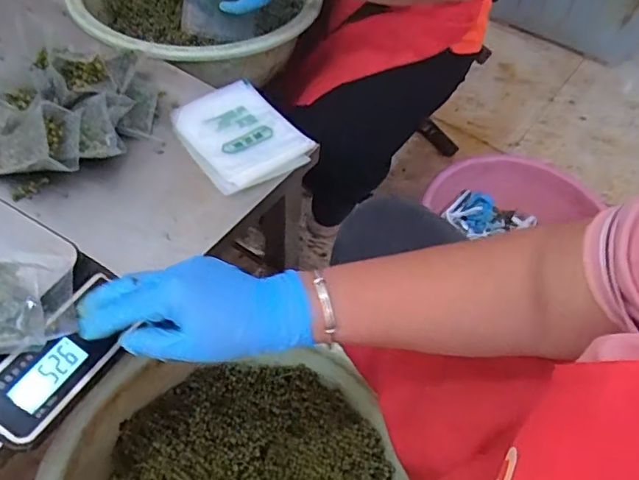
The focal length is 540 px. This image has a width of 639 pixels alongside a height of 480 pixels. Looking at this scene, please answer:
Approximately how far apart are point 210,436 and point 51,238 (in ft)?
0.924

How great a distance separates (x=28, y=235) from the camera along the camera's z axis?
19.01 inches

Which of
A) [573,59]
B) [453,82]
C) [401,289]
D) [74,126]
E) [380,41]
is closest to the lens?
[401,289]

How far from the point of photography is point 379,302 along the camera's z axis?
0.389 meters

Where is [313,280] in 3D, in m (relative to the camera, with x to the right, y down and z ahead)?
(-0.004, 0.029, 0.385)

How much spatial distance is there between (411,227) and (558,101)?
1145 mm

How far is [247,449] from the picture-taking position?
0.603 meters

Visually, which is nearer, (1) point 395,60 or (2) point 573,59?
(1) point 395,60

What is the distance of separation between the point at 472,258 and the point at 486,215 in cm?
79.3

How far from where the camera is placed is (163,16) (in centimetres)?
87.3

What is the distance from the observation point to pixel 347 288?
385 millimetres

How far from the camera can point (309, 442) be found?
2.000 ft

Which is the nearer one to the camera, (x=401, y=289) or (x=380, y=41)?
(x=401, y=289)

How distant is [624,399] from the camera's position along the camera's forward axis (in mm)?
224

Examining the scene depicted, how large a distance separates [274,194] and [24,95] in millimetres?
285

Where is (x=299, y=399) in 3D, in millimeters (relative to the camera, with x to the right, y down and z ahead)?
(-24, 187, 635)

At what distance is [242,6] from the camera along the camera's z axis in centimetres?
70.1

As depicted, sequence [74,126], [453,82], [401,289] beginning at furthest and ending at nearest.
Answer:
[453,82]
[74,126]
[401,289]

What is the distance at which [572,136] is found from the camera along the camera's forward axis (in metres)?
1.406

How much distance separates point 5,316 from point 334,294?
25.0cm

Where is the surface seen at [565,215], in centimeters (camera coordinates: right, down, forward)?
(53.1, -5.3, 117.0)

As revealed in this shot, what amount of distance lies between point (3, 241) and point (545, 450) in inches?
17.71
